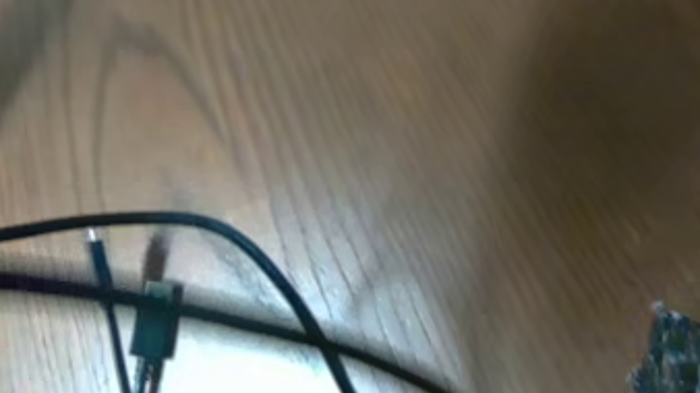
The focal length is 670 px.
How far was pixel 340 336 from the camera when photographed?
27.2cm

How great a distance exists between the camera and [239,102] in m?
0.317

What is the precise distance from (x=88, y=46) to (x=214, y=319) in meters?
0.176

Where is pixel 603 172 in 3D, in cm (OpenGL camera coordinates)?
(9.2, 0.9, -25.6)

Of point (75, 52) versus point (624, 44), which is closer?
point (624, 44)

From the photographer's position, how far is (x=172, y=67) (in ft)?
1.100

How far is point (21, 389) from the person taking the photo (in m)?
0.316

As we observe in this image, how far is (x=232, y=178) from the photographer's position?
307 mm

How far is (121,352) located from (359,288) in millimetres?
117

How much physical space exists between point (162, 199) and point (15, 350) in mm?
107

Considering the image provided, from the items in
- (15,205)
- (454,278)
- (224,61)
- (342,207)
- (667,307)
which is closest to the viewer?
(667,307)

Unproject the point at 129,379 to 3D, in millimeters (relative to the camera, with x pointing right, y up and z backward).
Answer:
(-100, -82, -299)

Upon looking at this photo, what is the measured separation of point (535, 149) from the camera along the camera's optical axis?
10.47 inches

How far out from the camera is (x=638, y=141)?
0.837ft

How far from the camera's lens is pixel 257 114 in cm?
31.1

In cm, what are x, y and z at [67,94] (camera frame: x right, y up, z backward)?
(-15.7, 5.7, -35.6)

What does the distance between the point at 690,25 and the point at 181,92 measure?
22.3 cm

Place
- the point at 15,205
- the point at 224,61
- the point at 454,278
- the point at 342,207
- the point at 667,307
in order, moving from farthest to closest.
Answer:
the point at 15,205
the point at 224,61
the point at 342,207
the point at 454,278
the point at 667,307

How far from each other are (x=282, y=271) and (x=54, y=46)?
202mm

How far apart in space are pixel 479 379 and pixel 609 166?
0.091 meters

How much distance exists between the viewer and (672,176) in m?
0.249

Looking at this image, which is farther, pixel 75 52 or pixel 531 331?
pixel 75 52

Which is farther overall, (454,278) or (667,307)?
(454,278)
